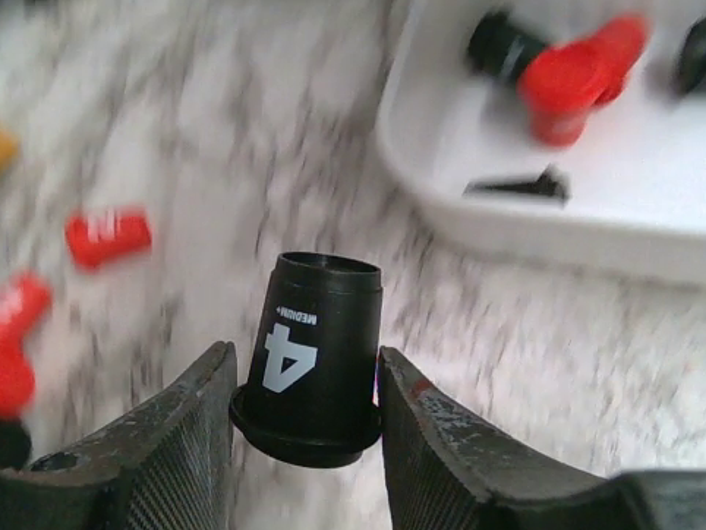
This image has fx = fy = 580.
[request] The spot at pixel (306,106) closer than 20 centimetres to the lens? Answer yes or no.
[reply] no
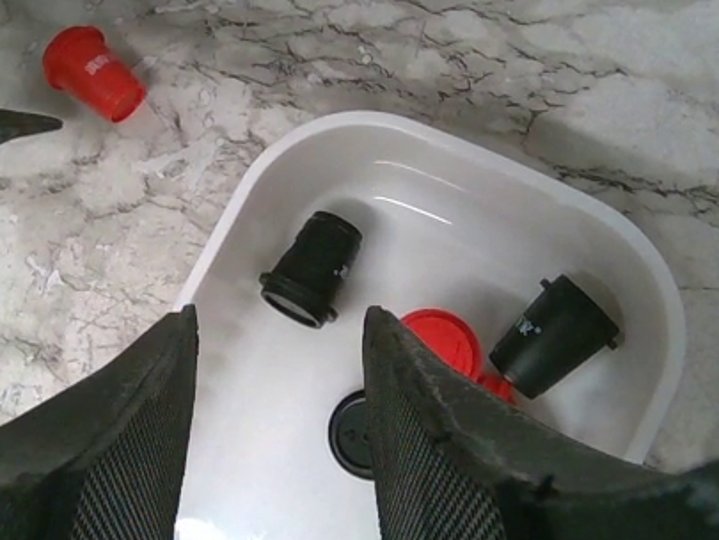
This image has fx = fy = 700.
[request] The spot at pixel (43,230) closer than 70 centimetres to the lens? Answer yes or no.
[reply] yes
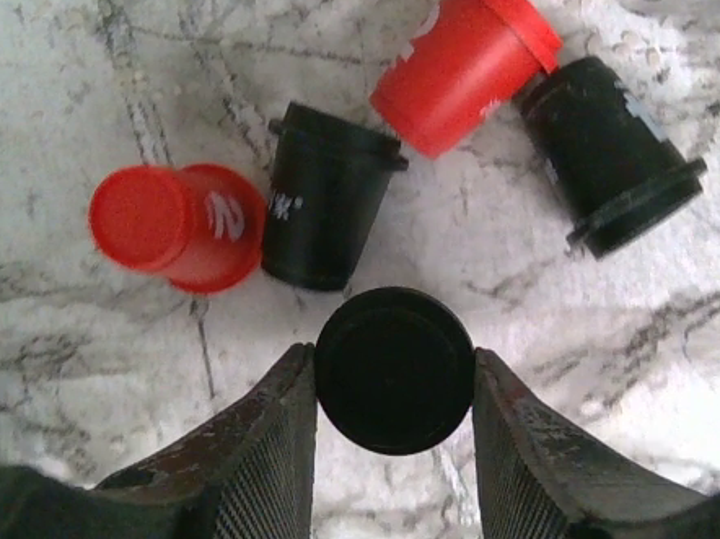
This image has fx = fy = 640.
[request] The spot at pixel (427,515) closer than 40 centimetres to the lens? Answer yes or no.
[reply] yes
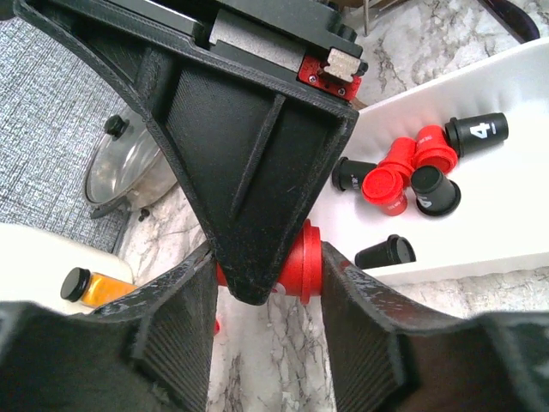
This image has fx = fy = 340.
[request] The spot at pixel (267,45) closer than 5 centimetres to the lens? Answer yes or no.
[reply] no
